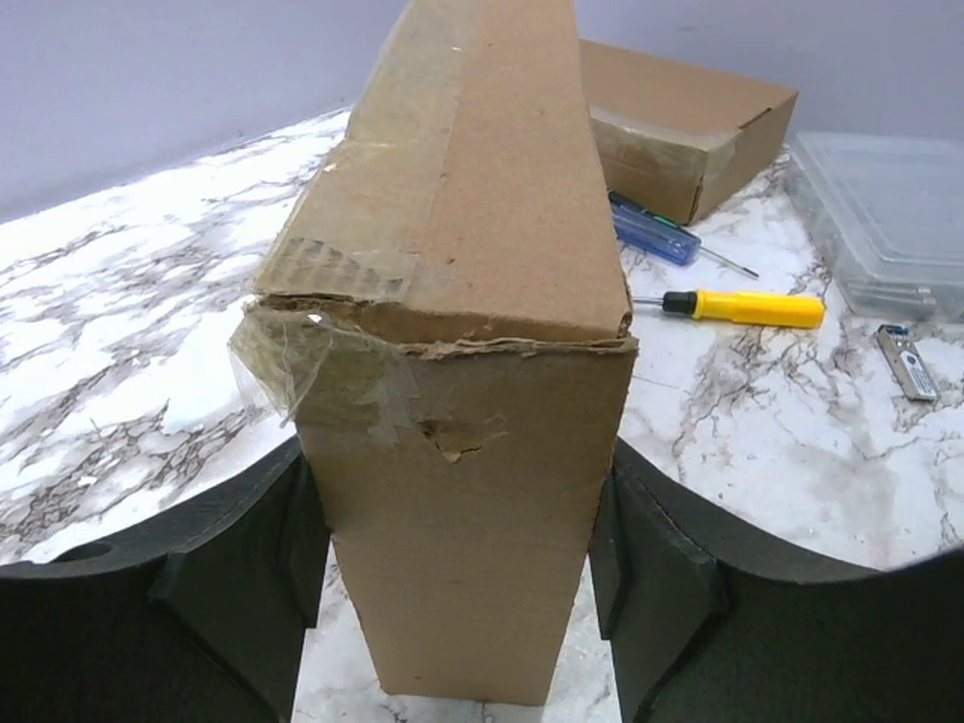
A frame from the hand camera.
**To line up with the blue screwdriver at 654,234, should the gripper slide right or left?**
right

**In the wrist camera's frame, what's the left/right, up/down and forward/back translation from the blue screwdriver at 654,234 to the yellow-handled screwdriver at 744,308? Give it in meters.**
0.040 to the right, 0.060 down, 0.061 back

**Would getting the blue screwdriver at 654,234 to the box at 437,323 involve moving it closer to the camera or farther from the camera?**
closer

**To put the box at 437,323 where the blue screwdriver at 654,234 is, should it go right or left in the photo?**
right

